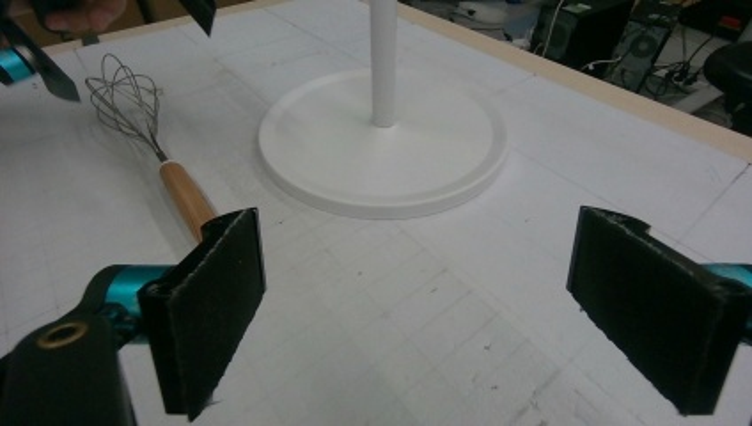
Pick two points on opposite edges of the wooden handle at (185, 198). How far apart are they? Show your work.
Physical size ≈ 1.7 cm
Edge pixels: (176, 205), (199, 189)
Size in the image = sqrt((199 - 176)^2 + (205 - 189)^2) = 28 px
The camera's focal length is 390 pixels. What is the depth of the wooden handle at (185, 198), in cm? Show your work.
Depth = focal length * physical size / size in the image = 390 * 1.7 / 28 = 23.7 cm
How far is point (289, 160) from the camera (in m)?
0.291
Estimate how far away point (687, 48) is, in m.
2.022
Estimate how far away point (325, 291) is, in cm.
22.0
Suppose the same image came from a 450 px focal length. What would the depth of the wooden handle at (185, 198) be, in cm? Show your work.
Depth = focal length * physical size / size in the image = 450 * 1.7 / 28 = 27.3 cm
